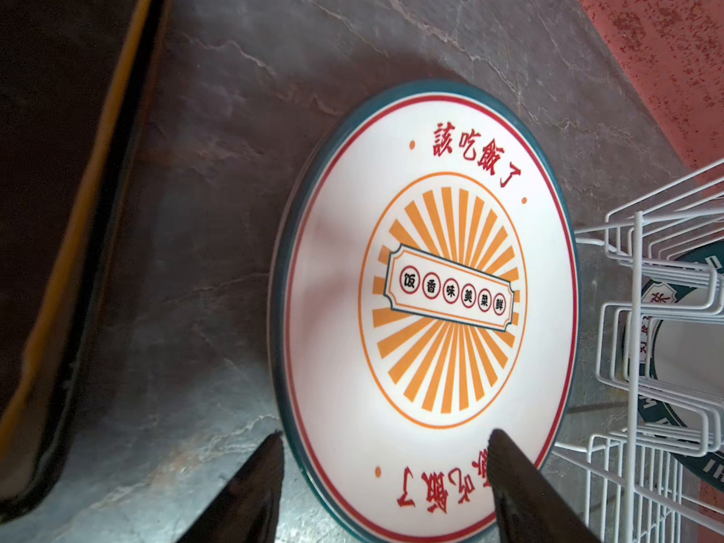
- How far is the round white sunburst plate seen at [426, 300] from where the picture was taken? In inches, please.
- Its depth is about 6.1 inches.
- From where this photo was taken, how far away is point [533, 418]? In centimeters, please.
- Looks like 18.3 centimeters.
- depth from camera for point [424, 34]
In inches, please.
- Maybe 6.8 inches.
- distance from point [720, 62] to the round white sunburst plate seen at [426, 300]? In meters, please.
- Somewhere around 0.433 meters.
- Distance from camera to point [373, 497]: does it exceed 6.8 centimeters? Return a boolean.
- True
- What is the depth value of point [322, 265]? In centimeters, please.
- Around 12.2 centimeters.
